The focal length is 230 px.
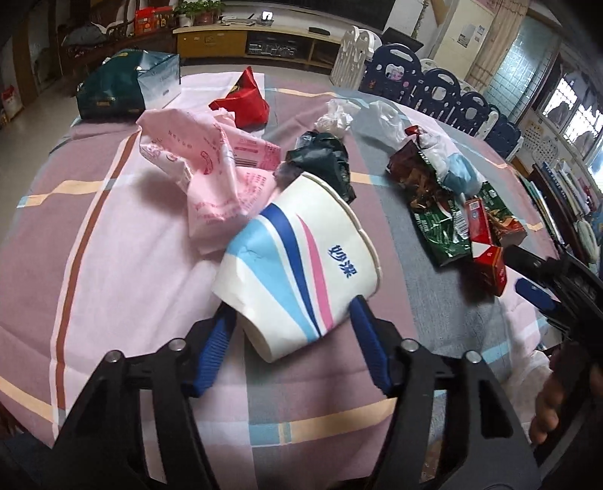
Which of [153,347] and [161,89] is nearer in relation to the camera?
[153,347]

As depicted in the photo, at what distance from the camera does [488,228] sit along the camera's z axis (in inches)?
6.71

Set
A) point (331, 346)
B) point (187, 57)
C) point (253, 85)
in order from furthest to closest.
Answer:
1. point (187, 57)
2. point (253, 85)
3. point (331, 346)

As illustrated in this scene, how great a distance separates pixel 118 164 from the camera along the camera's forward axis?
0.178 meters

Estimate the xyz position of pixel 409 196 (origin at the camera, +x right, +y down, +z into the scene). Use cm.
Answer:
(12.7, -5.0, 22.4)

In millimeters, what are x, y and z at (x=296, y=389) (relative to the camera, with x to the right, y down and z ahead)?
(3, 86, 117)

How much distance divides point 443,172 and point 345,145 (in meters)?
0.121

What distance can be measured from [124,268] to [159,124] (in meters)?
0.103

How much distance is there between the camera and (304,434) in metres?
0.101

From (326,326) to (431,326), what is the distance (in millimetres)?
109

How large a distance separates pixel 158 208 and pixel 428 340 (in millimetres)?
237

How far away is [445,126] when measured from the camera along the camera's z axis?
437 mm

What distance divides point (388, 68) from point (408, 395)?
1.569 metres

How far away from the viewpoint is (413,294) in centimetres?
16.6

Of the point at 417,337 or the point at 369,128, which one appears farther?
the point at 369,128

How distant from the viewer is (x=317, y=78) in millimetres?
1664

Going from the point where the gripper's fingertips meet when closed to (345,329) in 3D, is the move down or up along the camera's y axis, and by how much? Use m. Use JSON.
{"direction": "down", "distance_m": 0.023}

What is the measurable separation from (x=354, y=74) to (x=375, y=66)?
0.195 m

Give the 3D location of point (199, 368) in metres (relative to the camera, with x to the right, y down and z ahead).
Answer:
(-0.031, 0.043, 0.066)

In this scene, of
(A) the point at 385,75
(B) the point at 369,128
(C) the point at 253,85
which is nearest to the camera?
(C) the point at 253,85

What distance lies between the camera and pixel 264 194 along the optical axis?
0.136 metres

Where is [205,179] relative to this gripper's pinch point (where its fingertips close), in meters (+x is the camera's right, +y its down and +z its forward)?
(-0.052, -0.073, 0.001)

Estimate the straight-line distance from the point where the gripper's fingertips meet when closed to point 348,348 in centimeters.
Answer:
5.0

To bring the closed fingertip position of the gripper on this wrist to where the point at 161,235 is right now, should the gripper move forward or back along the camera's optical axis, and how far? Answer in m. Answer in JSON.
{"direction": "forward", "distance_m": 0.020}

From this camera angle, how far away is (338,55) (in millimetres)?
1484

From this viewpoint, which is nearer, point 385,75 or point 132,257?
point 132,257

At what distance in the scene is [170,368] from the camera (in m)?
0.060
